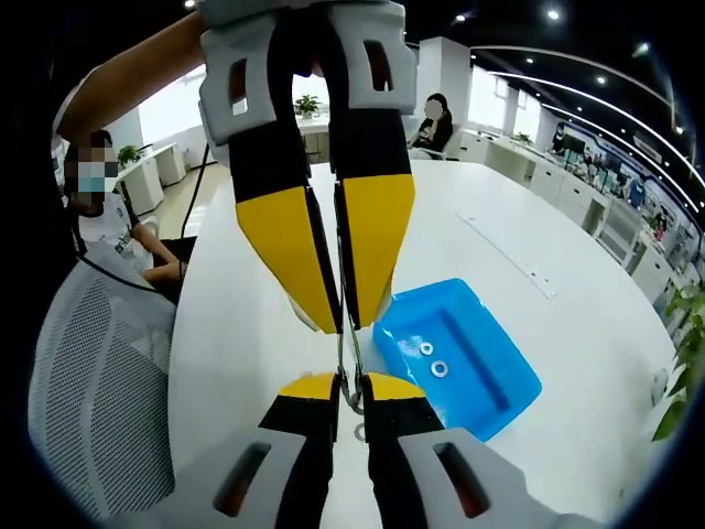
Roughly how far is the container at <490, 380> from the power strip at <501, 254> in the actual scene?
approximately 277 mm
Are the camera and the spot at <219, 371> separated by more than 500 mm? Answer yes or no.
no
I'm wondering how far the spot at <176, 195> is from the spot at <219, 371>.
approximately 3528 mm
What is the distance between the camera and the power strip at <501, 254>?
approximately 392 mm
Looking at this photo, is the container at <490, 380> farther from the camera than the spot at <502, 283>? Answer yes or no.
no
